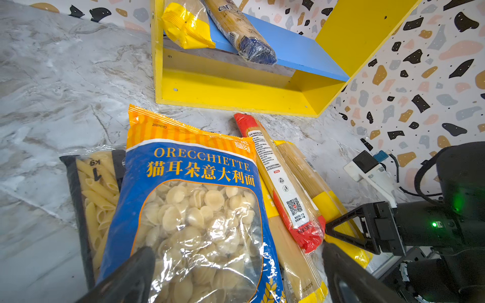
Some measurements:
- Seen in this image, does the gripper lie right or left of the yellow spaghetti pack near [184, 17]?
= right
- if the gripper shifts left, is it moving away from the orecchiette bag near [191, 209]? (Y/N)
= N
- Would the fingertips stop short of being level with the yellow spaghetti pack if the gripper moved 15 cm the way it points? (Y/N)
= Y
